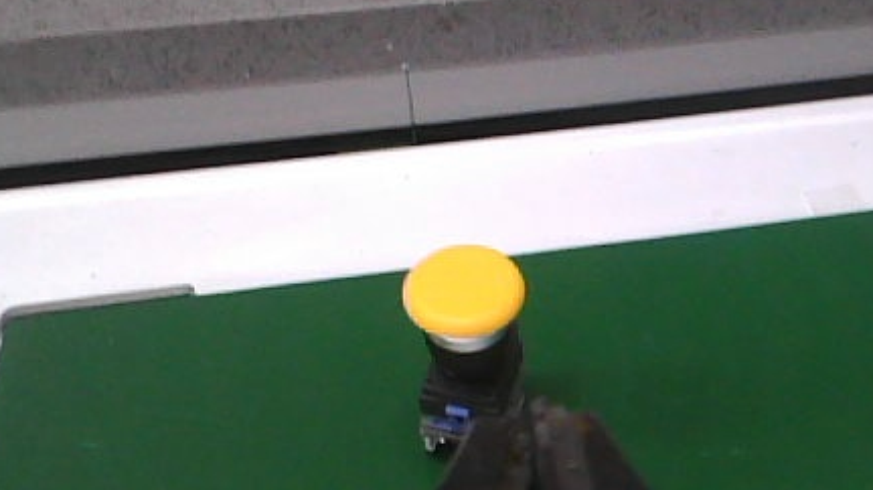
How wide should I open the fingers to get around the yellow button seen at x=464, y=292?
3.9 cm
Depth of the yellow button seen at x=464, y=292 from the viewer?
31.9 cm
